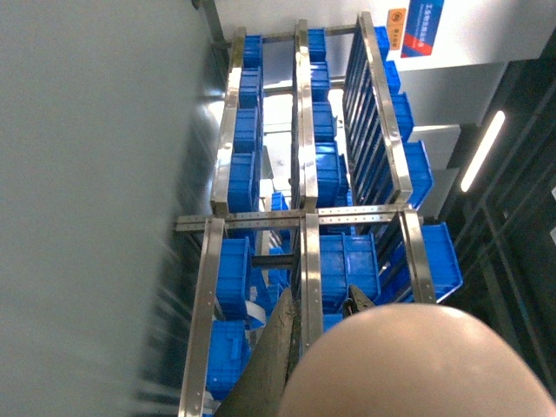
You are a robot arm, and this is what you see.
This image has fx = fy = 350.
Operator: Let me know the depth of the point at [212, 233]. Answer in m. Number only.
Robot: 2.01
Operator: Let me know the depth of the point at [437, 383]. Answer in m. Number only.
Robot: 0.06
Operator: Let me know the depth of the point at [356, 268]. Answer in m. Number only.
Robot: 1.78
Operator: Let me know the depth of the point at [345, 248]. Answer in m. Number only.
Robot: 1.85
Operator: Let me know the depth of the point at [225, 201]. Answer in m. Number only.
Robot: 2.09
